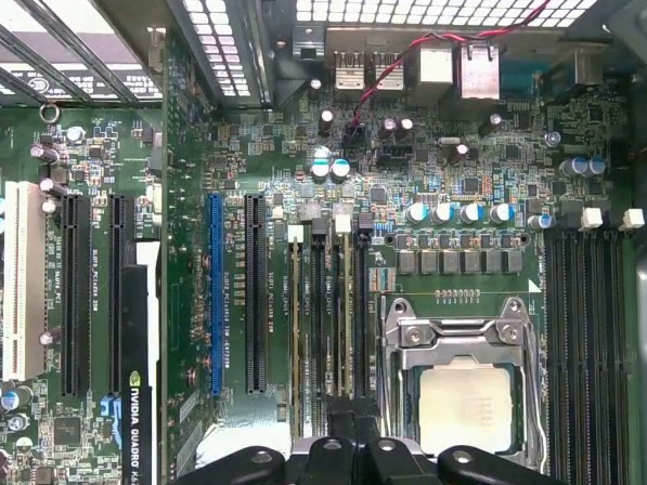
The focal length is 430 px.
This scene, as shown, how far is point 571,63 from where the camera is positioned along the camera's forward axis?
19.2 centimetres

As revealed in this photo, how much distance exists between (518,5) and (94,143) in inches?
7.45

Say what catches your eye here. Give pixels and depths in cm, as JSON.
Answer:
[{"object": "motherboard", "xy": [455, 181], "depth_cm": 20.9}, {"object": "processor socket", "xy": [461, 402], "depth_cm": 19.5}]

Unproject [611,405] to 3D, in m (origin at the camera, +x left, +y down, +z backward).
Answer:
(-0.140, 0.079, -0.204)

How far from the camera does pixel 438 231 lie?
20.7 centimetres

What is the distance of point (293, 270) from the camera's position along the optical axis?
7.43 inches

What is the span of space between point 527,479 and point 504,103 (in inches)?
6.84

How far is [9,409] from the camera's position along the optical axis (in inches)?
7.51

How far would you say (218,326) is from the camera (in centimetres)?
19.5

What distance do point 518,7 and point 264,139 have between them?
0.384 feet

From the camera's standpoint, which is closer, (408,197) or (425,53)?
(425,53)

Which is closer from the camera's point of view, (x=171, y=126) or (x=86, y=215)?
(x=171, y=126)

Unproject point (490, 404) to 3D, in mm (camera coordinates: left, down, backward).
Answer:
(-77, 75, -195)

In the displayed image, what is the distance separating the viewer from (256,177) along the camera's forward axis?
0.668ft

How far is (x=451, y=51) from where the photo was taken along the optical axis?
0.600 feet

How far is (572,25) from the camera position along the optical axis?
17.5cm

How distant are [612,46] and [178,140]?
187 mm
